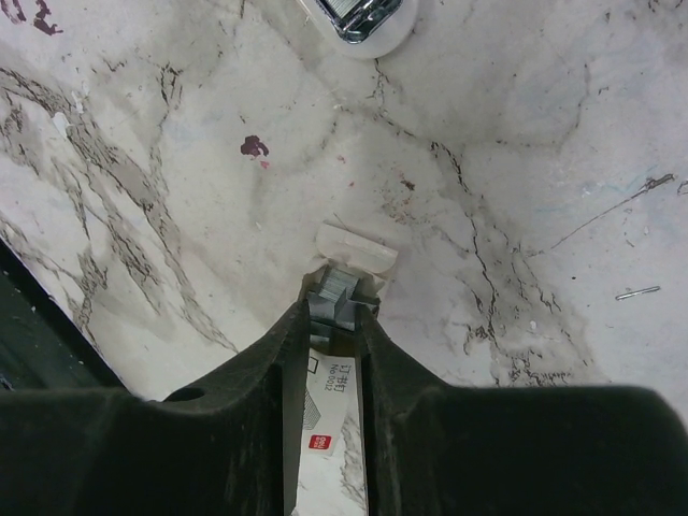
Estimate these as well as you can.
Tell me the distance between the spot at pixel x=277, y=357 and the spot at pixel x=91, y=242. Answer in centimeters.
roughly 12.9 cm
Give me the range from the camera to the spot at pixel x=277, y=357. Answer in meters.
roughly 0.097 m
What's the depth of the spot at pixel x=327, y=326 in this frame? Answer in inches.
roughly 6.4 in
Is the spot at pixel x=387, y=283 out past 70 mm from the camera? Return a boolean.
true
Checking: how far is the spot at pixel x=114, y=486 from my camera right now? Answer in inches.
roughly 1.4 in
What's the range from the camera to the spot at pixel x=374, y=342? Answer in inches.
roughly 4.2 in
